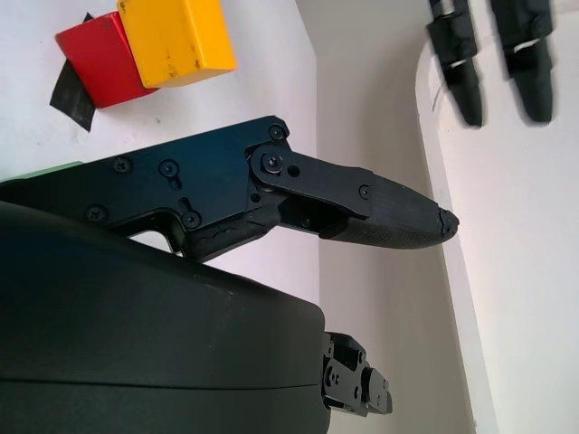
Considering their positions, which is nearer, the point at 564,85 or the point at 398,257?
the point at 398,257

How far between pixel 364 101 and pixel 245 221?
2.960 ft

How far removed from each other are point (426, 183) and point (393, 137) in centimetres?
15.0

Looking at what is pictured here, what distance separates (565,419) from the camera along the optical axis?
1.841ft

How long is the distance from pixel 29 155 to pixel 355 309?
588 mm

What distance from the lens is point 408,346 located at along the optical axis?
0.628m

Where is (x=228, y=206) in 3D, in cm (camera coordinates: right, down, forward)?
(-1.6, -0.3, 8.2)

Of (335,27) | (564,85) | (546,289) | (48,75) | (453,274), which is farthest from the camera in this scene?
(335,27)

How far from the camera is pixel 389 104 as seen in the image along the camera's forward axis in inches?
35.03

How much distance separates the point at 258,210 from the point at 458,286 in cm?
55.2

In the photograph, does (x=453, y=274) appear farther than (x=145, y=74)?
Yes

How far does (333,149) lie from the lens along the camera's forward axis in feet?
2.869

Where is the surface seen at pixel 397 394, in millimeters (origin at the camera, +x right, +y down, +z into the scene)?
(172, 302, 604)

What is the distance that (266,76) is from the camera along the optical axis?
0.602 m

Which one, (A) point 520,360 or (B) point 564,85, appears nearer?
(A) point 520,360

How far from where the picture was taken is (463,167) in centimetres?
80.4

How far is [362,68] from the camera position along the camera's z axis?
96.7 centimetres

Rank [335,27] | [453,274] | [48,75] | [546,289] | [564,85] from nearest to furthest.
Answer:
1. [48,75]
2. [453,274]
3. [546,289]
4. [564,85]
5. [335,27]

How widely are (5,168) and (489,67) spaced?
1035 mm

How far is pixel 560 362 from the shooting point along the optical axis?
1.944ft

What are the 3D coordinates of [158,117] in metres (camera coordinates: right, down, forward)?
(-0.122, -0.089, 0.313)

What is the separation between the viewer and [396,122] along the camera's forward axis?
0.859 metres

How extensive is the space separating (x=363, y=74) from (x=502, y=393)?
79.2 centimetres
